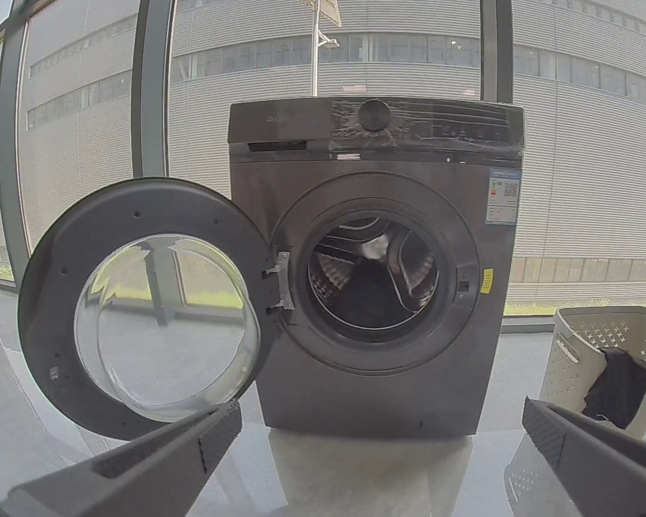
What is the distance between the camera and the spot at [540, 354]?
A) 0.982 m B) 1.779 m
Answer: A
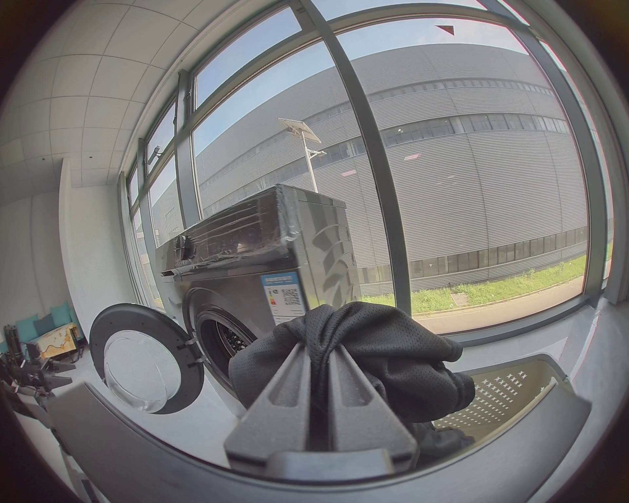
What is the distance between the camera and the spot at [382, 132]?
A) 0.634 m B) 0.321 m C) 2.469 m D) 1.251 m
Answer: A
